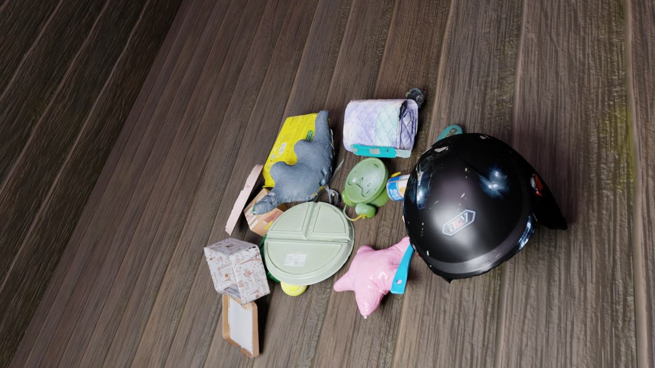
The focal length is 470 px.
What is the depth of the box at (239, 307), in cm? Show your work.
Opposite edges: (230, 237), (257, 356)
Physical size across the line of sight ≈ 30.2 cm
Size in pixels = √((257 − 230)² + (356 − 237)²) = 122 px
Depth = focal length × physical size / size in pixels = 470 × 30.2 / 122 = 116.3 cm
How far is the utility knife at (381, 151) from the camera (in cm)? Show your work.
Opposite edges: (352, 149), (410, 154)
Physical size across the line of sight ≈ 13.6 cm
Size in pixels = √((410 − 352)² + (154 − 149)²) = 58 px
Depth = focal length × physical size / size in pixels = 470 × 13.6 / 58 = 110.2 cm
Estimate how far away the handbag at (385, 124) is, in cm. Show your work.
Opposite edges: (343, 127), (417, 127)
Physical size across the line of sight ≈ 18.1 cm
Size in pixels = 417 − 343 = 74 px
Depth = focal length × physical size / size in pixels = 470 × 18.1 / 74 = 115.0 cm
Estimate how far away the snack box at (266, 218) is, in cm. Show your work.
Opposite edges: (285, 204), (259, 235)
Physical size across the line of sight ≈ 11.4 cm
Size in pixels = √((285 − 259)² + (235 − 204)²) = 40 px
Depth = focal length × physical size / size in pixels = 470 × 11.4 / 40 = 133.9 cm
